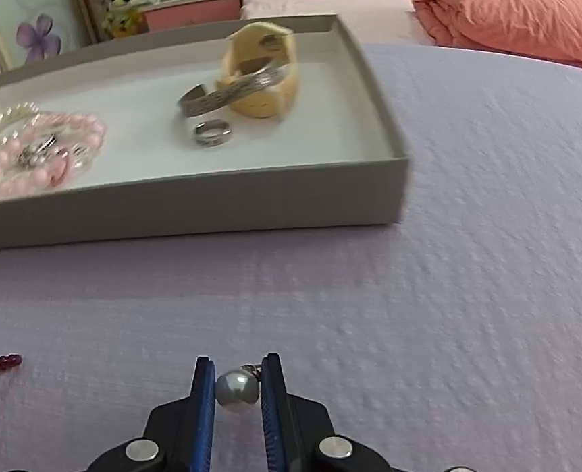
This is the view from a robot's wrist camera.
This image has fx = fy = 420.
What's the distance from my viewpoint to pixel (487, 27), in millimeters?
850
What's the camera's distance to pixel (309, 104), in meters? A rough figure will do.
0.26
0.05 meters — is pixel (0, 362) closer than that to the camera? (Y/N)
N
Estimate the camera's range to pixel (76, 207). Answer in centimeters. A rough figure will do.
16
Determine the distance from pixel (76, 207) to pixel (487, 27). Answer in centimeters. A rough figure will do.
103
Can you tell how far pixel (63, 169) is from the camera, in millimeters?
211
